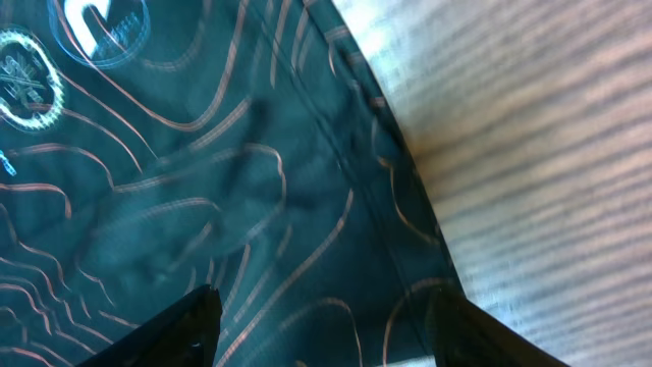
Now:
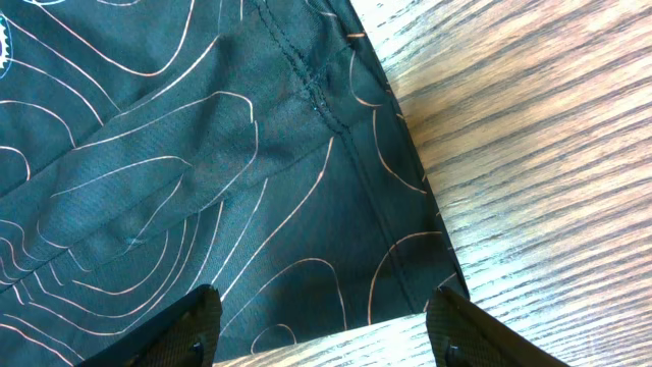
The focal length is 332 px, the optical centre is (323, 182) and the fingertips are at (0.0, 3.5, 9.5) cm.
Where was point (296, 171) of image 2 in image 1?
[319, 220]
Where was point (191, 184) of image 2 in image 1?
[220, 227]
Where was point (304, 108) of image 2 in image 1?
[329, 164]
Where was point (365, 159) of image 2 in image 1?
[382, 210]
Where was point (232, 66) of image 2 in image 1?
[264, 126]
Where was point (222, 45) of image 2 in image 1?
[256, 108]
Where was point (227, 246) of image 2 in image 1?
[250, 285]
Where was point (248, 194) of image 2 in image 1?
[272, 238]
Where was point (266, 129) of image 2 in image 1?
[293, 181]
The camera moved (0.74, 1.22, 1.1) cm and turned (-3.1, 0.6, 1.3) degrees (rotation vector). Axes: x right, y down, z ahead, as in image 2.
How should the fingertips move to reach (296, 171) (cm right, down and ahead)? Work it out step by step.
Same point in image 1: (319, 220)
Lens distortion: small
Corrected for the turn = (319, 220) rotated by (3.1, -0.6, -1.3) degrees = (316, 202)
Parallax in y = 202 - 171 = 31 px
Pixels from centre = 202 - 182 = 20 px
Depth = (focal length · move down - pixels from centre · move ahead) / parallax = (332 · 1.22 - 20 · 1.1) / 31 = (405.04 - 22) / 31 = 383.04 / 31 = 12.4 cm
Right of the camera = (x - centre x) · depth / focal length = (296 - 323) · 12.4 / 332 = -1.0 cm
Down from the camera = (y - centre y) · depth / focal length = (171 - 182) · 12.4 / 332 = -0.4 cm
From the fingertips = (right, down, depth) - fingertips = (-1.0, -0.4, 12.4) - (0.0, 3.5, 9.5) = (-1.0, -3.9, 2.9) cm
Between the fingers? no
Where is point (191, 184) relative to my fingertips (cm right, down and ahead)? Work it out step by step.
Same point in image 1: (220, 227)
Lens distortion: small
Corrected for the turn = (220, 227) rotated by (3.1, -0.6, -1.3) degrees = (218, 211)
Parallax in x = 218 - 191 = 27 px
Pixels from centre = 218 - 323 = -105 px
Depth = (focal length · move right - pixels from centre · move ahead) / parallax = (332 · 0.74 - (-105) · 1.1) / 27 = (245.68 - (-115.5)) / 27 = 361.18 / 27 = 13.4 cm
Right of the camera = (x - centre x) · depth / focal length = (191 - 323) · 13.4 / 332 = -5.3 cm
Down from the camera = (y - centre y) · depth / focal length = (184 - 182) · 13.4 / 332 = 0.1 cm
From the fingertips = (right, down, depth) - fingertips = (-5.3, 0.1, 13.4) - (0.0, 3.5, 9.5) = (-5.3, -3.4, 3.9) cm
Between the fingers? no
